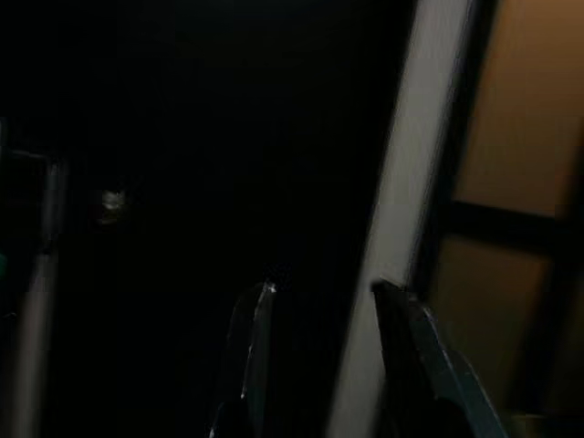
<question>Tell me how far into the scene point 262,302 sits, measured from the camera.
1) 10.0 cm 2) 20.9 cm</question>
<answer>1</answer>
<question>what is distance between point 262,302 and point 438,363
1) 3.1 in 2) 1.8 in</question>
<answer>2</answer>
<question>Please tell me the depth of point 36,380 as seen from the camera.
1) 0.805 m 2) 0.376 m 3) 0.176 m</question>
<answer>1</answer>
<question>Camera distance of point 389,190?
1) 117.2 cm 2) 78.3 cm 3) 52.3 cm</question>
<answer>2</answer>
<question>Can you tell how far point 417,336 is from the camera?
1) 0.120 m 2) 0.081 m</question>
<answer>2</answer>
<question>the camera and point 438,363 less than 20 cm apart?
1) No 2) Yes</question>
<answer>2</answer>
